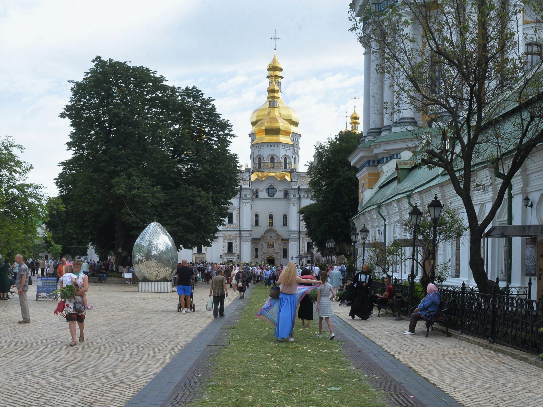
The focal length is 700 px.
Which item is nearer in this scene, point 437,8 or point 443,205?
point 437,8

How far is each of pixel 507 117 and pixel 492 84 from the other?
98 centimetres

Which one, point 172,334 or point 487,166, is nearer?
point 172,334

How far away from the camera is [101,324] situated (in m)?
16.3

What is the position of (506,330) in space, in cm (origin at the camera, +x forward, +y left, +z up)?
(1192, -396, -215)

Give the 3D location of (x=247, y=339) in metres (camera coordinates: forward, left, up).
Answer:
(13.91, 0.47, -2.69)

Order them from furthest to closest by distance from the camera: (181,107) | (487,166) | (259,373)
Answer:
(181,107), (487,166), (259,373)

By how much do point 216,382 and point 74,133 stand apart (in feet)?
114

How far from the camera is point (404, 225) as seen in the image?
22.4 meters

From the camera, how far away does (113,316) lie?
1890 centimetres

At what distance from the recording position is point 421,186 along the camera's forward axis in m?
27.0

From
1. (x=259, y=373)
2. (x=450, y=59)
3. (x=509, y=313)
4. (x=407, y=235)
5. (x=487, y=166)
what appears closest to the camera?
(x=259, y=373)

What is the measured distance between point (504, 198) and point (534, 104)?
4647 mm

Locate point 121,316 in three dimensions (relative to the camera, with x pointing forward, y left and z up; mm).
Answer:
(18820, 4019, -3041)

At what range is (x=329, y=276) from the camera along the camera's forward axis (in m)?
30.9

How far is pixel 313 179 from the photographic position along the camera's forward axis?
55.0 metres

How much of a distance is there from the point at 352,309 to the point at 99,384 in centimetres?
1179

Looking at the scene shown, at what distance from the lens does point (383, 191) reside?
3878 centimetres

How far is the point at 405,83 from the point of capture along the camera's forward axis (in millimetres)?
16248

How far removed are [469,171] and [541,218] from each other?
2.64 meters

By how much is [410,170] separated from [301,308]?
2006 centimetres

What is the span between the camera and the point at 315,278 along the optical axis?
52.0ft
